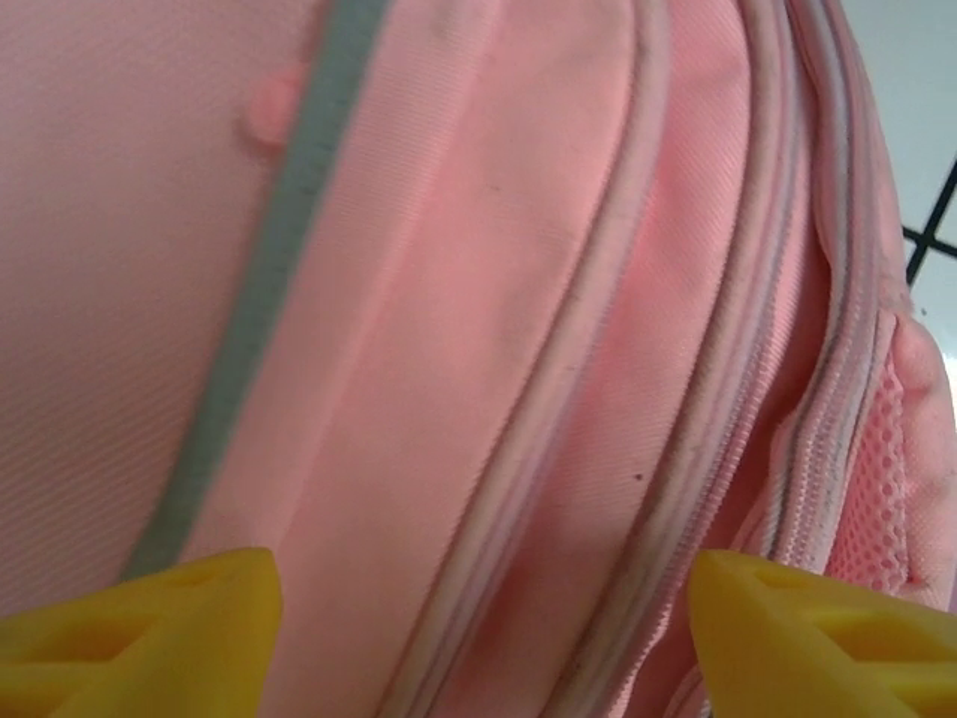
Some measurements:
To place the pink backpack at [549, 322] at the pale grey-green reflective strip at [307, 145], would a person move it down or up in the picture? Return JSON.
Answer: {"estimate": "up"}
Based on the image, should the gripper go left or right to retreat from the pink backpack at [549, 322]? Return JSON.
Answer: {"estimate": "left"}
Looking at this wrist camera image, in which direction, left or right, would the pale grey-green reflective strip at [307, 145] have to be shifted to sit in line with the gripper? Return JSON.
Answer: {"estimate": "right"}
